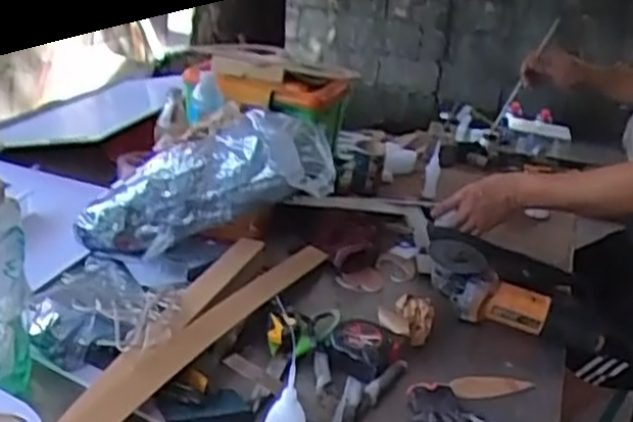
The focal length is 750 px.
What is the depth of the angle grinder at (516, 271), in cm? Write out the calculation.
Edge pixels: (431, 239), (608, 337)
True size ≈ 30.1 cm
Apparent size = √((608 - 431)² + (337 - 239)²) = 202 px
Depth = focal length · true size / apparent size = 750 · 30.1 / 202 = 111.8 cm
